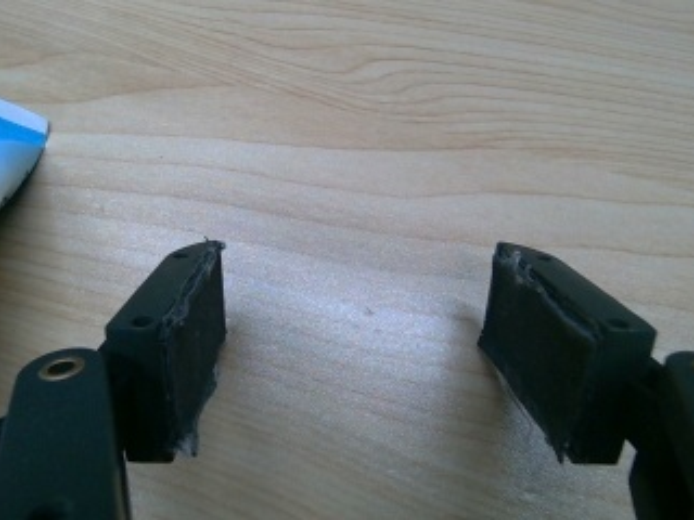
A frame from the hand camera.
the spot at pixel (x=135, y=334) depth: 6.2 cm
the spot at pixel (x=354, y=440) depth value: 9.8 cm
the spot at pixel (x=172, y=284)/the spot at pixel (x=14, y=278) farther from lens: the spot at pixel (x=14, y=278)
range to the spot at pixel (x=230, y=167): 12.9 cm
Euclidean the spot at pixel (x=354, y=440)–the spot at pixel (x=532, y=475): 3.6 cm
